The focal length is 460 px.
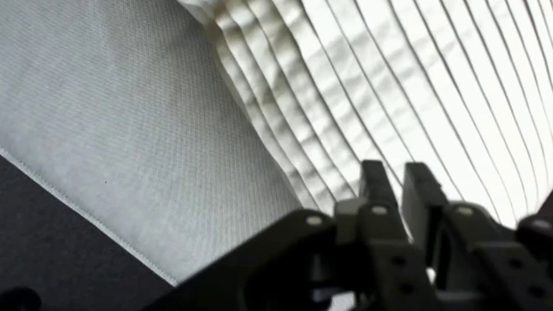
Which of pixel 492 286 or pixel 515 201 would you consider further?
pixel 515 201

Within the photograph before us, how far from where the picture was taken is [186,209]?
41.1cm

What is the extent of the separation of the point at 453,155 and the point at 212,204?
0.689 feet

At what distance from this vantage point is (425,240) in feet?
0.455

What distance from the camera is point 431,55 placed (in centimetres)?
26.4

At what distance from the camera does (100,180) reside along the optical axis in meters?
0.409

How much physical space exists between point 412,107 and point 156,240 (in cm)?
27.0

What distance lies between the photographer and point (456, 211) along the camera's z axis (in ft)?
0.410

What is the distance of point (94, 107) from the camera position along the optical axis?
38.1cm

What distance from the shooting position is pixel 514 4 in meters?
0.268

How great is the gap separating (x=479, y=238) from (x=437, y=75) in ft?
0.576

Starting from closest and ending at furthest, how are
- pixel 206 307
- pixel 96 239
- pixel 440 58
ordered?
pixel 206 307 < pixel 440 58 < pixel 96 239

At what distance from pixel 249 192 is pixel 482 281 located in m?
0.312

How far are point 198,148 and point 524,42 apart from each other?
0.251m

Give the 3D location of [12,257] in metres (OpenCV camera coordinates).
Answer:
(-0.588, 0.229, 1.071)

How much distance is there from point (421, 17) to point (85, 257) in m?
0.997

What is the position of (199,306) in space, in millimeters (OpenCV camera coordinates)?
(-15, 29, 90)

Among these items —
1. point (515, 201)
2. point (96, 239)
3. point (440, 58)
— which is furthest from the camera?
point (96, 239)

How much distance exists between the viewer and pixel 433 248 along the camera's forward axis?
13.5 cm

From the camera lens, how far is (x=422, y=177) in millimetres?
151

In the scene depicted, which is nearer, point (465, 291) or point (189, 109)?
point (465, 291)

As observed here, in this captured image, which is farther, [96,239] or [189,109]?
[96,239]

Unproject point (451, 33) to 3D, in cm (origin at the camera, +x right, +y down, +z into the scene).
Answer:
(10.1, -7.0, 26.0)
